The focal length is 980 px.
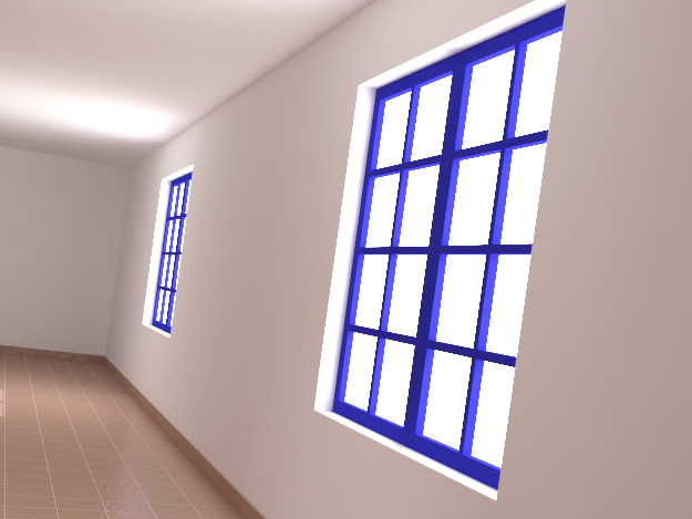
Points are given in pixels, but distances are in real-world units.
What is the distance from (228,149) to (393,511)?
13.1 ft

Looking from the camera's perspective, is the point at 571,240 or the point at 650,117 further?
the point at 571,240

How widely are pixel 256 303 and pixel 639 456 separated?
141 inches

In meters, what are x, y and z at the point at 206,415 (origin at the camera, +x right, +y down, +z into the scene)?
(-0.90, 1.01, 6.32)

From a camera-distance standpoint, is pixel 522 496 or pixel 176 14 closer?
pixel 522 496

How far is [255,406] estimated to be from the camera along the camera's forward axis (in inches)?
205

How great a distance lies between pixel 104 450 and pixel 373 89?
11.1 ft

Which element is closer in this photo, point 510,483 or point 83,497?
point 510,483

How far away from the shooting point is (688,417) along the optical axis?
1984mm

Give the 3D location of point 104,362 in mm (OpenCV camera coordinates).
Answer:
(-3015, 1290, 12272)

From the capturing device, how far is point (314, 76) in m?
5.01

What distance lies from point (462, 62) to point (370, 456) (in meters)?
1.46

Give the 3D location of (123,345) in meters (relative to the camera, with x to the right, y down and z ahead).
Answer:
(-2.45, 0.95, 10.82)

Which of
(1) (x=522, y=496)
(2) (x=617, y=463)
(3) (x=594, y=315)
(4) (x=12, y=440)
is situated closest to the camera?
(2) (x=617, y=463)

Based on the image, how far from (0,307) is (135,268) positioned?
7.90 feet

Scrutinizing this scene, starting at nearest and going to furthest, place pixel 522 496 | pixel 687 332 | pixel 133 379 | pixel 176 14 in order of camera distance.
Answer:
pixel 687 332 < pixel 522 496 < pixel 176 14 < pixel 133 379

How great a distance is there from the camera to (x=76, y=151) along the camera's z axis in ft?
37.6

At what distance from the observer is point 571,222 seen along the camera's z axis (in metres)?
2.52

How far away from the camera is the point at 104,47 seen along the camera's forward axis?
593 centimetres

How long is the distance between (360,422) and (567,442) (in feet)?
5.45

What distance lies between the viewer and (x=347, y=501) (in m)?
3.73

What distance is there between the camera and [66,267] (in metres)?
12.3

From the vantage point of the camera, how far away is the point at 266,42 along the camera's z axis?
17.3 ft
